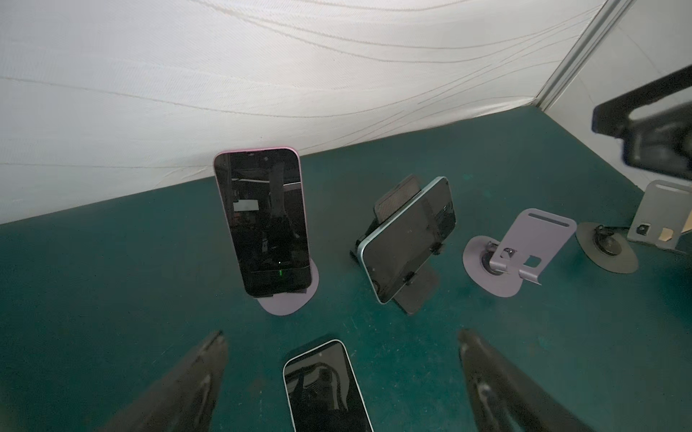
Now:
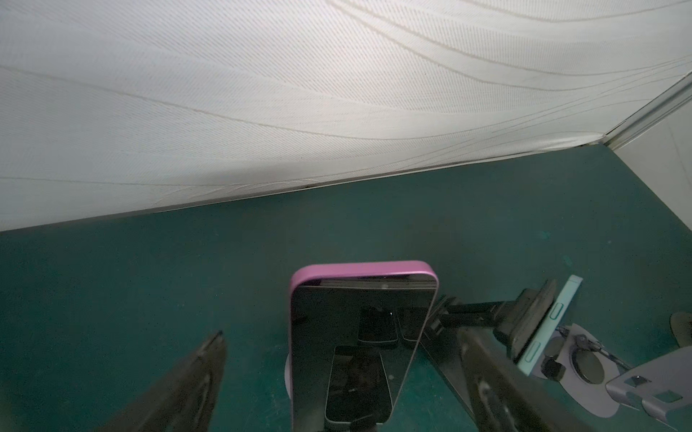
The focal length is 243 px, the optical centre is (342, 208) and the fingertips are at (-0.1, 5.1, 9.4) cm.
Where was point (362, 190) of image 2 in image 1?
[319, 160]
